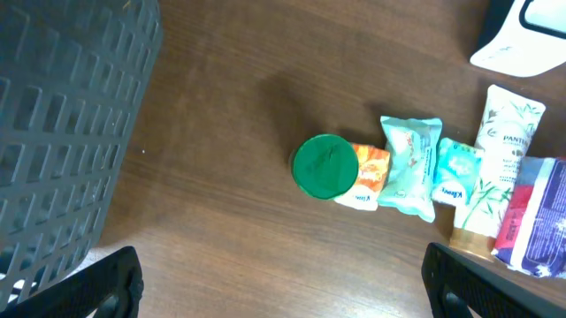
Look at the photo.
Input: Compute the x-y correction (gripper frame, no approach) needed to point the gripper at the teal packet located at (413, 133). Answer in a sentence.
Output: Move 15.2 centimetres right and 4.9 centimetres down.
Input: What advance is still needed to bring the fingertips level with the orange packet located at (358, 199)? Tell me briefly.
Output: 21.7 centimetres forward.
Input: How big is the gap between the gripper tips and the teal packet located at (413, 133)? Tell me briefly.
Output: 29.3 centimetres away.
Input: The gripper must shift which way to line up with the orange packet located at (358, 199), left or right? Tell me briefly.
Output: Right, that's it.
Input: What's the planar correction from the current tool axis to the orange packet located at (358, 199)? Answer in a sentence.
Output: It's 8.9 centimetres right and 12.1 centimetres down.
